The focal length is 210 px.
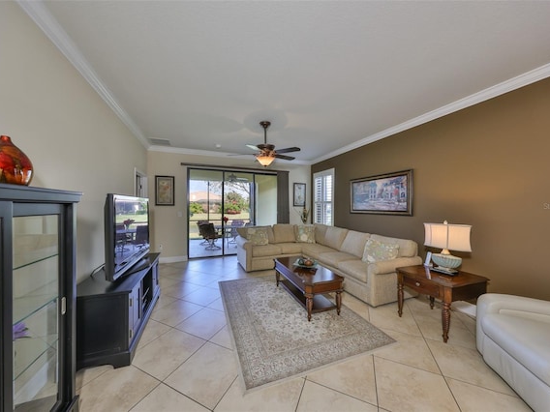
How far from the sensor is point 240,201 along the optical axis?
567 cm

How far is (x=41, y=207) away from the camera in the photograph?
99cm

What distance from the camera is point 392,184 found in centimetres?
375

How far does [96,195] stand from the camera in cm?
230

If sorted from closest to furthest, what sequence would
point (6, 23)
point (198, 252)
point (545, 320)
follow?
point (6, 23) < point (545, 320) < point (198, 252)

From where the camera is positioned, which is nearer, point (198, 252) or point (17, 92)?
point (17, 92)

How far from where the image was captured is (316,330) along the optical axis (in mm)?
2297

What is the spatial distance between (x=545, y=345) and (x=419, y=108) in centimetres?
279

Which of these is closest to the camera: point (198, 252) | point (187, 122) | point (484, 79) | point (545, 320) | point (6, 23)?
point (6, 23)

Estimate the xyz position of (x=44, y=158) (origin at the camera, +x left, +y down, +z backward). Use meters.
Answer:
(1.79, -0.37, -1.53)

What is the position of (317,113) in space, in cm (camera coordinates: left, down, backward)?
(-61, -137, -310)

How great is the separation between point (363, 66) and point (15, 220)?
2824mm

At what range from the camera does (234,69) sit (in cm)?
207

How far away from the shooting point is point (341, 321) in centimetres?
248

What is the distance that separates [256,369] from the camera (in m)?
1.74

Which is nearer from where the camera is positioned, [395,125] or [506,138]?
[506,138]

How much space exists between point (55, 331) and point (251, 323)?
5.61 feet

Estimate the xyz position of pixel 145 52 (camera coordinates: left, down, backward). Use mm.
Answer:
(1187, -1401, -1845)

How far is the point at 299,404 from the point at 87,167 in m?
2.88

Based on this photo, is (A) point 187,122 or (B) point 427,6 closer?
(B) point 427,6

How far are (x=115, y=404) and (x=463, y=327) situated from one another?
3.39 metres

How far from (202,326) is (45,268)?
166 cm

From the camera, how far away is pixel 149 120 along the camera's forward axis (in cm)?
328
